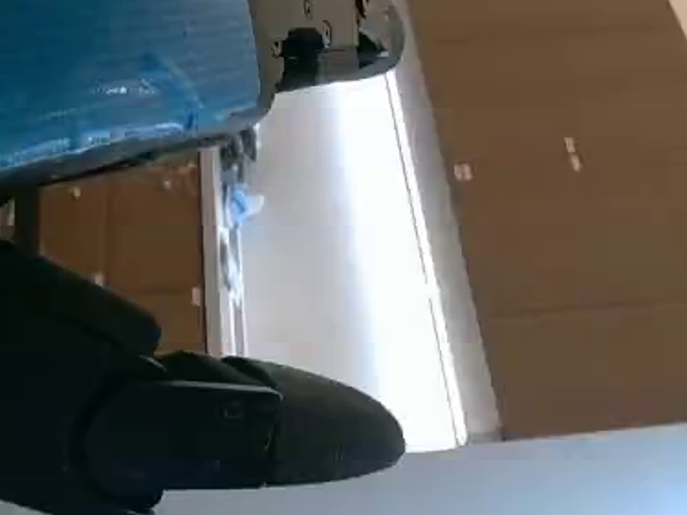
Tell me the distance between pixel (x=429, y=383) and pixel (x=240, y=262). (in m) Tell me briefly. Answer: The actual distance between pixel (x=429, y=383) and pixel (x=240, y=262) is close to 0.68 metres.
Next, the distance between pixel (x=392, y=292) and pixel (x=464, y=195). (in m) Tell me briefly. Answer: Measured in 3D, the distance from pixel (x=392, y=292) to pixel (x=464, y=195) is 0.37 metres.
Range to pixel (x=609, y=394) in m? Tell me briefly. Answer: Pixel (x=609, y=394) sits 1.72 metres from the camera.
please estimate depth for pixel (x=240, y=262)
(in m) Tell me briefly. Answer: The camera is separated from pixel (x=240, y=262) by 2.23 metres.
More than 0.9 metres between the camera and pixel (x=429, y=383)? Answer: Yep
